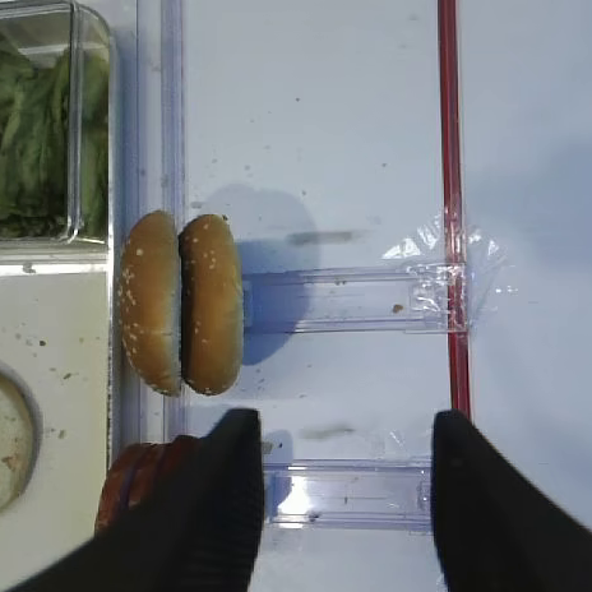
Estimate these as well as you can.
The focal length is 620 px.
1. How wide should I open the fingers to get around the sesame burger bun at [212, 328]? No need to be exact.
About 3 cm
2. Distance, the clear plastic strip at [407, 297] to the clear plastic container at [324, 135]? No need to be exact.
About 11 cm
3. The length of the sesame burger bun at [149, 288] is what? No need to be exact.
About 8 cm
